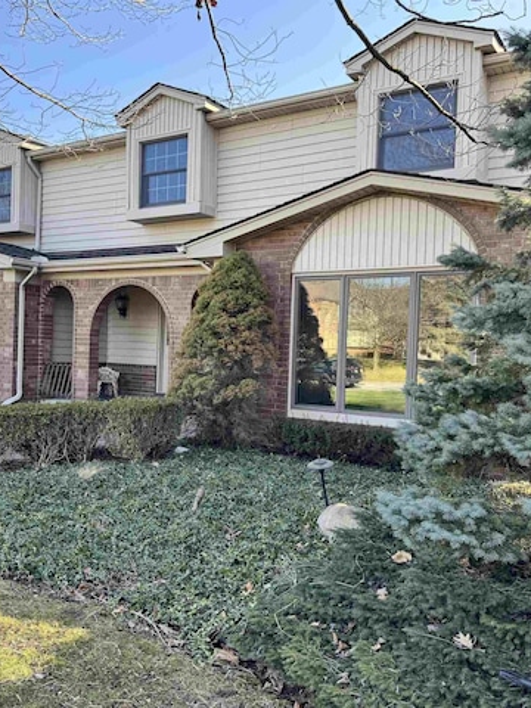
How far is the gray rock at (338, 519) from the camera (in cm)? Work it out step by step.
Edges: (318, 527), (358, 510)
Real size: about 33.9 cm
Size in pixels = sqrt((358 - 318)^2 + (527 - 510)^2) = 43 px
Focal length: about 630 px
Depth = focal length * real size / size in pixels = 630 * 33.9 / 43 = 496.7 cm
